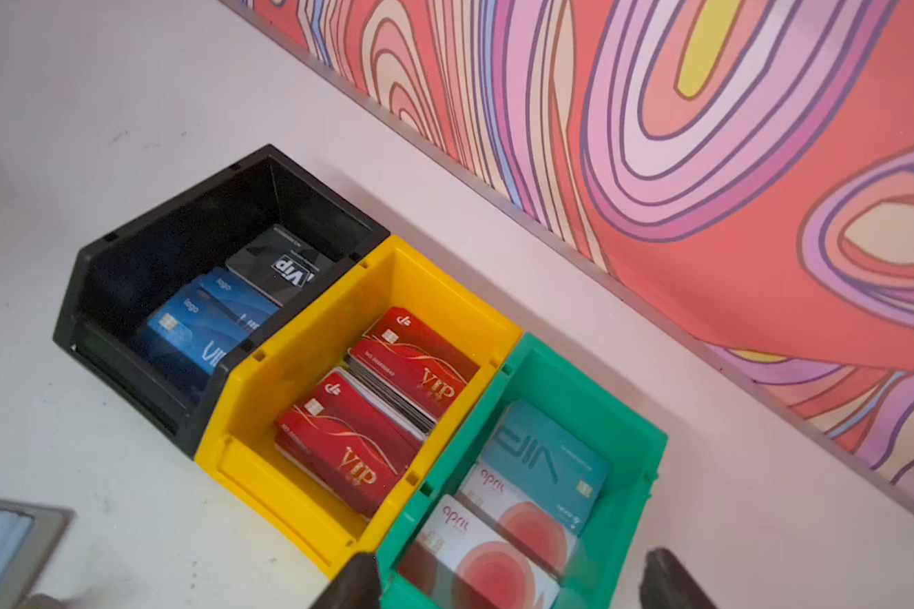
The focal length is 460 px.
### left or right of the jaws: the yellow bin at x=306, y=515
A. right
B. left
B. left

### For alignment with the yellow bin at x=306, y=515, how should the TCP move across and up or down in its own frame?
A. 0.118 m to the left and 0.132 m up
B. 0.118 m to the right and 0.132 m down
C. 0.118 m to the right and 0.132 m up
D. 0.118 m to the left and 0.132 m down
D. 0.118 m to the left and 0.132 m down

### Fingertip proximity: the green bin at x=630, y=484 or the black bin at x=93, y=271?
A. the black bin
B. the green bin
B. the green bin

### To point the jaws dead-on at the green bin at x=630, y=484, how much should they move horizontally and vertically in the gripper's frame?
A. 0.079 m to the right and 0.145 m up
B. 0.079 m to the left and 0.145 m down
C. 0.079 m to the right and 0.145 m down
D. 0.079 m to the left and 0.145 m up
C. 0.079 m to the right and 0.145 m down

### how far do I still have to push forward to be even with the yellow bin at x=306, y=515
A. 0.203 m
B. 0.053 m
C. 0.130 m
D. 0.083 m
C. 0.130 m

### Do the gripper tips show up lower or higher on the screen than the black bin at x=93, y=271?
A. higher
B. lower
B. lower

